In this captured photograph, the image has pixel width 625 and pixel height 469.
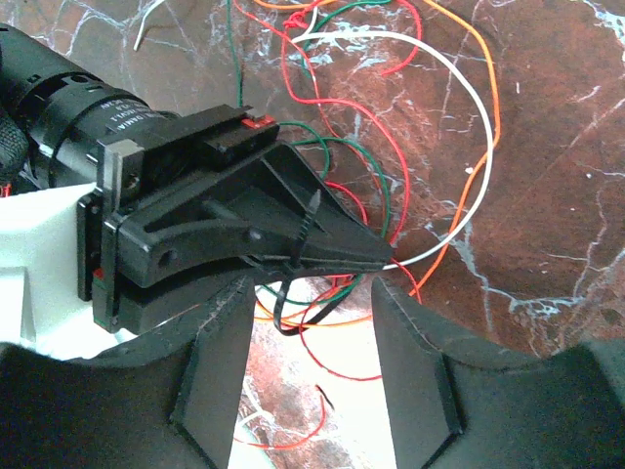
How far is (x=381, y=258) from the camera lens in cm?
18.4

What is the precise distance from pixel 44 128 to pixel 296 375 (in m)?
0.180

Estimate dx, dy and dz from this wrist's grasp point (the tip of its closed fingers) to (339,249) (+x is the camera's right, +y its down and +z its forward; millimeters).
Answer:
(16, -13, 21)

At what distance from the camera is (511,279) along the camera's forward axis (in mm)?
195

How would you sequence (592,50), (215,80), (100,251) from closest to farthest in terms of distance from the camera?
1. (100,251)
2. (592,50)
3. (215,80)

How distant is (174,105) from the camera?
10.81 inches

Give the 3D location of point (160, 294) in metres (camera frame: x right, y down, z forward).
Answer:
(-0.055, 0.020, 0.136)

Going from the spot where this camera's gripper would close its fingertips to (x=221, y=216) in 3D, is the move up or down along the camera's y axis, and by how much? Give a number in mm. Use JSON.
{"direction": "up", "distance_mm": 26}

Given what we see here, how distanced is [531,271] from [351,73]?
0.149 m

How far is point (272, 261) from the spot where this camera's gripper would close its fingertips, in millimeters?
19

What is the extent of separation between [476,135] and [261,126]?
11.4 centimetres

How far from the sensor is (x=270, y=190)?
0.571ft

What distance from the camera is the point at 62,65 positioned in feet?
0.518

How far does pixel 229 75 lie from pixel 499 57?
167 mm

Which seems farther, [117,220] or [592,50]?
[592,50]

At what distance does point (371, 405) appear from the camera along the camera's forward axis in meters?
0.217

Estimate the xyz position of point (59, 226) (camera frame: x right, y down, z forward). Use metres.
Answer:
(-0.078, -0.003, 0.116)

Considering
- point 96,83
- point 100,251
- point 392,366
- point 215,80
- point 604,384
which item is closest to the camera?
point 604,384

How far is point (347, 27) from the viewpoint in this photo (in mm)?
231

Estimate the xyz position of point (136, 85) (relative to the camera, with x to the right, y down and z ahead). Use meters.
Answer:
(-0.135, -0.115, 0.288)

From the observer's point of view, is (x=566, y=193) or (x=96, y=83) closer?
(x=96, y=83)

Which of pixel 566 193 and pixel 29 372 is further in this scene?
pixel 566 193

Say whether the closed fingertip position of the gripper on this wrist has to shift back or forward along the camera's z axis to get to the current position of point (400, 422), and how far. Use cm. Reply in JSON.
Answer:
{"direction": "back", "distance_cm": 5.4}

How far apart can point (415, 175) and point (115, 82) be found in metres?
0.242

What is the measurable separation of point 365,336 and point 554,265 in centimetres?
10.4

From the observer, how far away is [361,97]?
0.741ft

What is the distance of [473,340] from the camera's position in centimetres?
8.2
